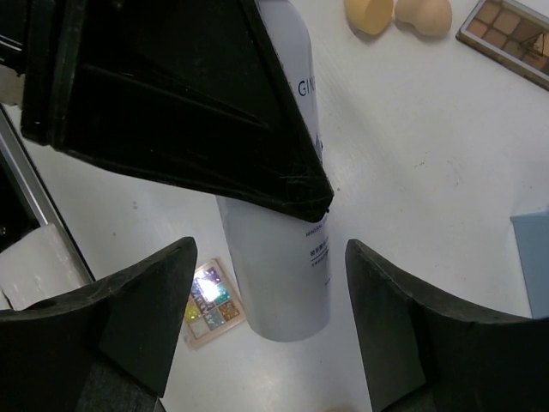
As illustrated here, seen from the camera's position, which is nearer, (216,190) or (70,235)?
(216,190)

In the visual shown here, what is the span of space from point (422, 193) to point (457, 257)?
0.069 meters

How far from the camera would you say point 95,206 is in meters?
0.379

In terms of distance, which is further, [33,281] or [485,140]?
[33,281]

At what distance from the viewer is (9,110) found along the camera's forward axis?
0.402m

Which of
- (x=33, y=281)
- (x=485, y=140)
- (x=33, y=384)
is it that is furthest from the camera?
(x=33, y=281)

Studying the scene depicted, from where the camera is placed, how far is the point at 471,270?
0.319 metres

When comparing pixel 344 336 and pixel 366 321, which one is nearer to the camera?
pixel 366 321

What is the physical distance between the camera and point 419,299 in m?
0.081

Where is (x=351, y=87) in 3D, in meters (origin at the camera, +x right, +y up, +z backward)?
(0.071, 0.119, -0.344)

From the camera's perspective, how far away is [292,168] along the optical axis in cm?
10.7

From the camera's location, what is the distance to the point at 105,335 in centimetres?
7.6

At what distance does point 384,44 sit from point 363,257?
29.8cm

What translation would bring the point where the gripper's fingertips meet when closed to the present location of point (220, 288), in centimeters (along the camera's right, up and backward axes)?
(-5.9, -7.0, -20.3)

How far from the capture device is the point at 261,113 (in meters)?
0.098

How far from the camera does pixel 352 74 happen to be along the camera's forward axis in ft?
1.130

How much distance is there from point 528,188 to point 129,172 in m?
0.354

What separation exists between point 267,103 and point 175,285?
73mm

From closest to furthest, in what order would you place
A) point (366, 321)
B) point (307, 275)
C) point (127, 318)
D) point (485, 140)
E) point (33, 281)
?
point (127, 318), point (366, 321), point (307, 275), point (485, 140), point (33, 281)

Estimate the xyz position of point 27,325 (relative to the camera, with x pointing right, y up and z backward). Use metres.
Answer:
(-0.041, -0.020, -0.054)

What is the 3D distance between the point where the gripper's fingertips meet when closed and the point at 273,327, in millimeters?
38

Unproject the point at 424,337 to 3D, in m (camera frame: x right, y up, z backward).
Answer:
(0.028, -0.026, -0.066)

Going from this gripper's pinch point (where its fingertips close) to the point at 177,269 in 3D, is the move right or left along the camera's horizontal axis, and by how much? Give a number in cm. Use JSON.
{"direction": "left", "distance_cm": 3.3}

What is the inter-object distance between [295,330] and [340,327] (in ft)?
0.658

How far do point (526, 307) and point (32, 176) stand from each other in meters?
0.542

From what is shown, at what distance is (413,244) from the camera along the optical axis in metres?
0.328

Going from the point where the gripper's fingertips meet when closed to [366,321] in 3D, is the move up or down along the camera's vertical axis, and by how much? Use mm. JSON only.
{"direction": "down", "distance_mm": 20}
